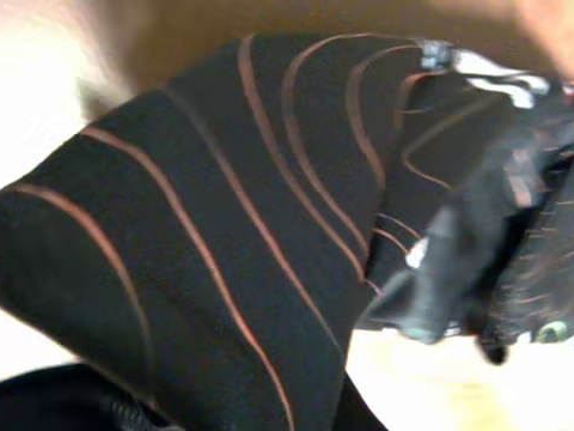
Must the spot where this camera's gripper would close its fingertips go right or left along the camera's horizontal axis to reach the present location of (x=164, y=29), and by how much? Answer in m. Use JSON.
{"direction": "left", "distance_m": 0.045}

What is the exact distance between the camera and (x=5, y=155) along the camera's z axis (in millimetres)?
144

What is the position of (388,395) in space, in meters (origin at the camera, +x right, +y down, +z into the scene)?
(0.081, 0.143, 0.306)

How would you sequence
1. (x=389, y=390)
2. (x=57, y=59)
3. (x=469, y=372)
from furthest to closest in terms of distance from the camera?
(x=469, y=372) > (x=389, y=390) > (x=57, y=59)

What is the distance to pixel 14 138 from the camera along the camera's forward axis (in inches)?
5.60

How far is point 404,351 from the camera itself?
0.931 ft

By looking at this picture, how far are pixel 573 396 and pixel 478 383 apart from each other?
0.621ft

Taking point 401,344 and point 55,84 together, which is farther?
point 401,344

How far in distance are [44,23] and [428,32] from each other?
153 mm

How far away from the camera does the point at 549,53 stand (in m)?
0.201

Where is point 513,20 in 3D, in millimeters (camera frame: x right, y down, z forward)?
(110, -94, 184)

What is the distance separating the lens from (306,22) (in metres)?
0.155

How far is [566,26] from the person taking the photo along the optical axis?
196mm

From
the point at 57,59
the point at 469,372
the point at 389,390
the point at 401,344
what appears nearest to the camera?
the point at 57,59

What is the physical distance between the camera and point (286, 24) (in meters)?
0.153

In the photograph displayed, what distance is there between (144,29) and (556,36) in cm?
20.1

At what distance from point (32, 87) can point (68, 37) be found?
0.022 metres

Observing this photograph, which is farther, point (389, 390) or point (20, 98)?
point (389, 390)

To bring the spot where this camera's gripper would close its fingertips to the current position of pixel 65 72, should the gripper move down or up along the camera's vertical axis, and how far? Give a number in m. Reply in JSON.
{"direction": "up", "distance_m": 0.085}

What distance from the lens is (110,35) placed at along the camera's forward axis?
0.137 metres

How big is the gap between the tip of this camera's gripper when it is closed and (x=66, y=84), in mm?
122

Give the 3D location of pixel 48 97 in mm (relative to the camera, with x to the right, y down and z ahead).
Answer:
(-85, -42, 140)

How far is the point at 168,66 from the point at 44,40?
0.040m

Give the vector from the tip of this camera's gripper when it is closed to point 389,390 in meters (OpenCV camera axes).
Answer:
(0.080, 0.104, 0.208)

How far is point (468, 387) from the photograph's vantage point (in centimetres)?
34.2

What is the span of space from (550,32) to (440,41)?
67 mm

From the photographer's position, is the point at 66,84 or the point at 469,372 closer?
the point at 66,84
